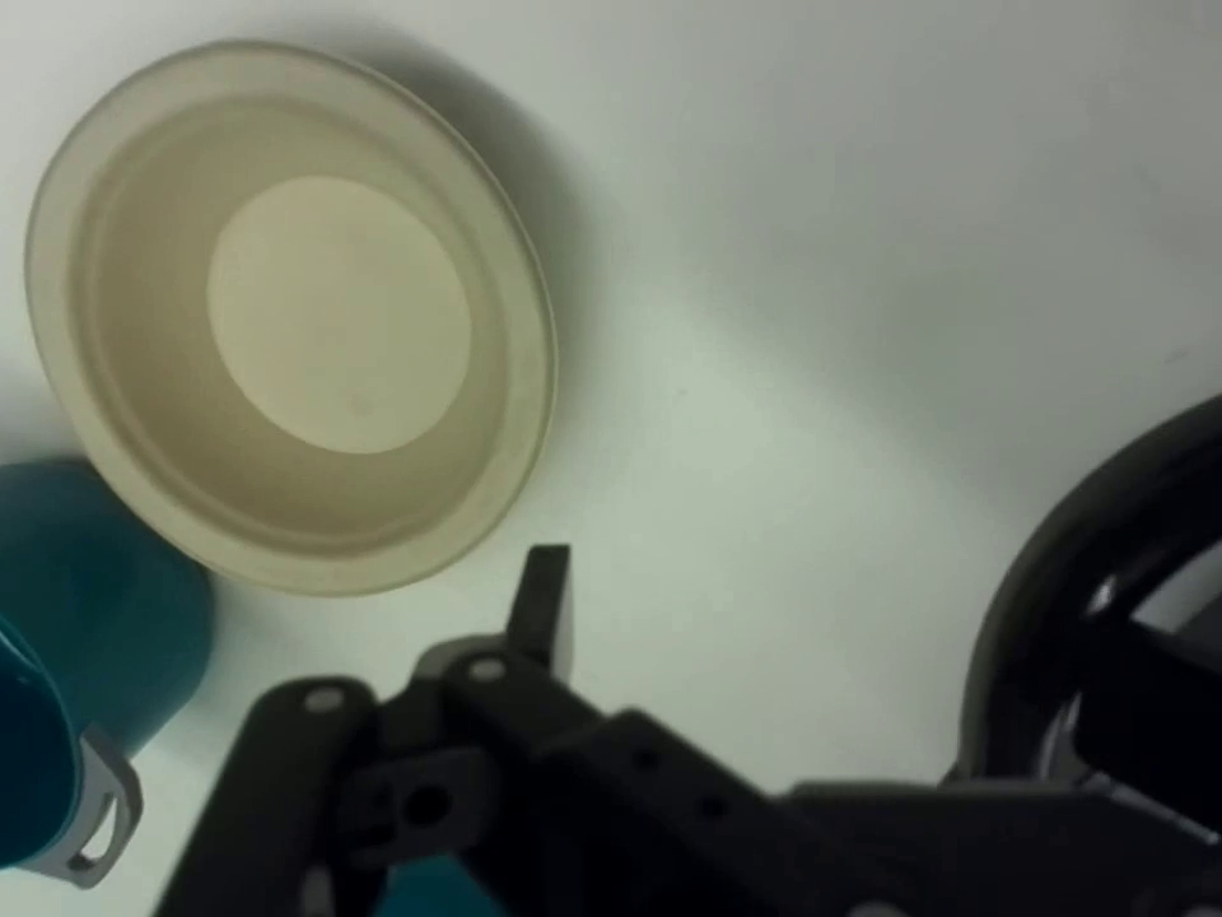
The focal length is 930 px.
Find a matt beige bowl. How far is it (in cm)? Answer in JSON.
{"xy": [289, 294], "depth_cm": 29.3}
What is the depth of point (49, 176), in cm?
25.5
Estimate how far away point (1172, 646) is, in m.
0.130
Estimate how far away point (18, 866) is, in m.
0.289
